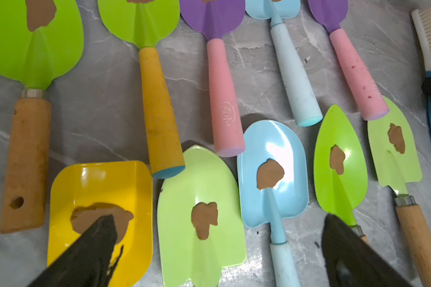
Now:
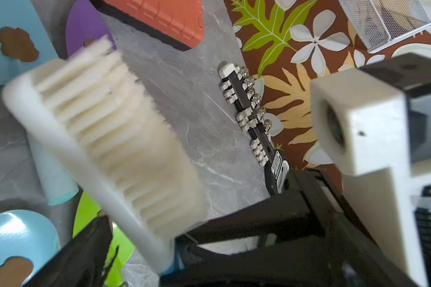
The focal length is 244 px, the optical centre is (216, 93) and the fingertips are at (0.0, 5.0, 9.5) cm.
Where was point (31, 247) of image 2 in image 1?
[284, 156]
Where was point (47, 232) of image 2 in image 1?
[297, 148]
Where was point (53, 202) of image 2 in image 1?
[302, 122]
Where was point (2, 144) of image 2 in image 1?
[261, 68]
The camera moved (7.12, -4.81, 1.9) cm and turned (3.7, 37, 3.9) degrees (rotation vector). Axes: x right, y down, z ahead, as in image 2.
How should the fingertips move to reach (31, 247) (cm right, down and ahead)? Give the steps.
Match in image 1: (284, 156)
Lens distortion: small
Corrected for the turn = (284, 156) rotated by (-3.7, -37, -3.9) degrees = (125, 176)
Disparity in x = 125 - 31 = 94 px
Pixels from centre = 125 - 216 = -91 px
Depth = (focal length * move right - pixels from centre * move ahead) / disparity = (244 * 7.12 - (-91) * 1.9) / 94 = (1737.28 - (-172.9)) / 94 = 1910.18 / 94 = 20.3 cm
Right of the camera: about -15.5 cm
Down from the camera: about 12.1 cm
Offset = (right, down, depth) - fingertips = (-15.5, 12.1, 20.3) - (0.0, 5.0, 9.5) = (-15.5, 7.1, 10.8) cm
Would the fingertips close on that exact spot? no
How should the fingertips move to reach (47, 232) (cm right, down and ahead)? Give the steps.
Match in image 1: (297, 148)
Lens distortion: small
Corrected for the turn = (297, 148) rotated by (-3.7, -37, -3.9) degrees = (138, 165)
Disparity in x = 138 - 47 = 91 px
Pixels from centre = 138 - 216 = -78 px
Depth = (focal length * move right - pixels from centre * move ahead) / disparity = (244 * 7.12 - (-78) * 1.9) / 91 = (1737.28 - (-148.2)) / 91 = 1885.48 / 91 = 20.7 cm
Right of the camera: about -14.3 cm
Down from the camera: about 11.0 cm
Offset = (right, down, depth) - fingertips = (-14.3, 11.0, 20.7) - (0.0, 5.0, 9.5) = (-14.3, 6.0, 11.2) cm
Would the fingertips close on that exact spot? no
